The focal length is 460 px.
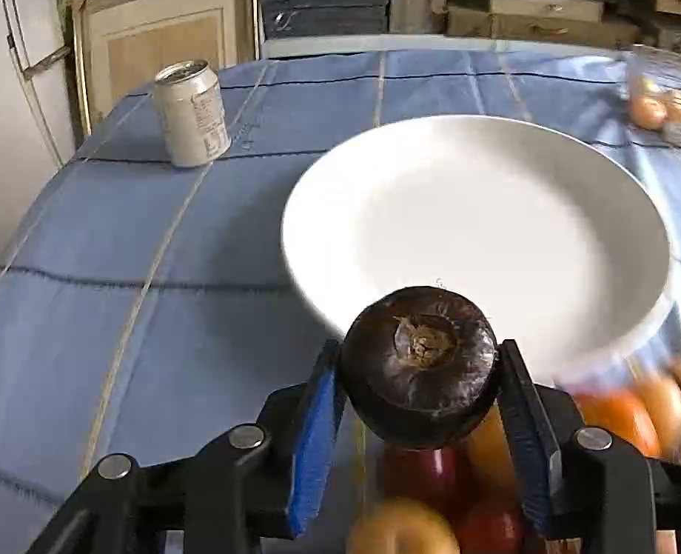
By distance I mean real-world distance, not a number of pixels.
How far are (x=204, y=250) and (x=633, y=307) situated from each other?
29.2 centimetres

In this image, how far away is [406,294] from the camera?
117 mm

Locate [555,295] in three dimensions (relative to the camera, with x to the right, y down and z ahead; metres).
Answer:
(0.132, 0.013, 0.259)

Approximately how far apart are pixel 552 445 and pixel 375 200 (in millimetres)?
278

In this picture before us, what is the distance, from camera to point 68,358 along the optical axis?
0.269 metres

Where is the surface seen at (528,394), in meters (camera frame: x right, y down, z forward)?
(0.037, 0.025, 0.085)

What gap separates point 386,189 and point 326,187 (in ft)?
0.159

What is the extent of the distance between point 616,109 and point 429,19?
0.953m

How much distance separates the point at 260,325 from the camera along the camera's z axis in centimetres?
27.8

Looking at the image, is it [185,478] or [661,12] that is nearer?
[185,478]

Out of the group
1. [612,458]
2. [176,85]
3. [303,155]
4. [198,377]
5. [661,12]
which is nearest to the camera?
[612,458]

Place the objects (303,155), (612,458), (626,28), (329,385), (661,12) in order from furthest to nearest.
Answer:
(626,28), (661,12), (303,155), (329,385), (612,458)

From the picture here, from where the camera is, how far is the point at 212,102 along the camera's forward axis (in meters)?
0.380

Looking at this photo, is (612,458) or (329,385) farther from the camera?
(329,385)

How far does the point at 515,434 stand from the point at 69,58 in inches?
66.37

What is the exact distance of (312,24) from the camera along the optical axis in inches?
47.76

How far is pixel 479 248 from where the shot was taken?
0.296 meters

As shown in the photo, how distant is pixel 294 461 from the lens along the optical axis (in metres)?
0.075

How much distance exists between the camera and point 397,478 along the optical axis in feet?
0.571

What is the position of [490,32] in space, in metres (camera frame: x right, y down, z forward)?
(0.412, -0.706, 1.123)

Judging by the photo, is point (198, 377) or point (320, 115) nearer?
point (198, 377)

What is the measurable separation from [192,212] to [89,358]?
150 millimetres

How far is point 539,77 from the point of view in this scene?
19.05 inches
